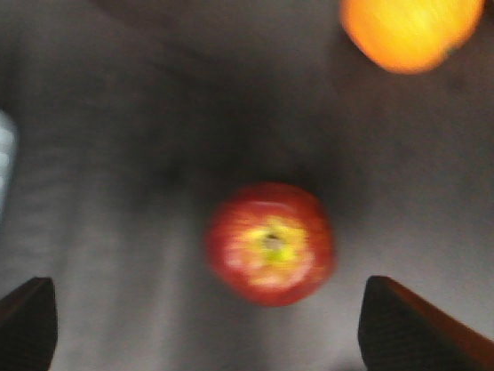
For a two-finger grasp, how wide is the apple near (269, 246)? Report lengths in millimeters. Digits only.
65
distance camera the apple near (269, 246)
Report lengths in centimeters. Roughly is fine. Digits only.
22
